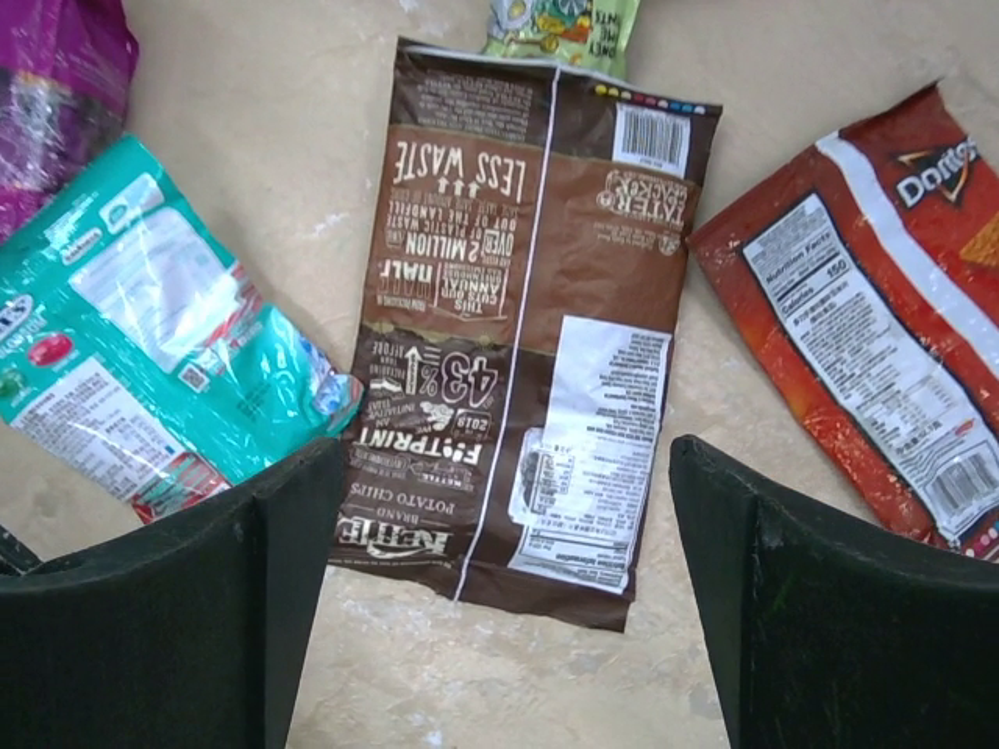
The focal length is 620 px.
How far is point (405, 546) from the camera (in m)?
0.307
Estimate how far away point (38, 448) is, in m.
0.320
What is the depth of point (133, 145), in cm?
26.9
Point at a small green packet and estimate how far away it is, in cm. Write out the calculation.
Location: (153, 373)
Edges: (48, 449), (244, 272)
Apparent span = √((244 - 48)² + (449 - 272)²) = 264 px
Actual span ≈ 12.1 cm
Distance from the camera = focal length × actual span / apparent span = 620 × 12.1 / 264 = 28.4 cm
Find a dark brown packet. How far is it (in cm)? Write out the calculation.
Location: (448, 323)
Edges: (467, 600), (561, 68)
Apparent span = √((561 - 467)² + (600 - 68)²) = 540 px
Actual span ≈ 27.8 cm
Distance from the camera = focal length × actual span / apparent span = 620 × 27.8 / 540 = 31.9 cm
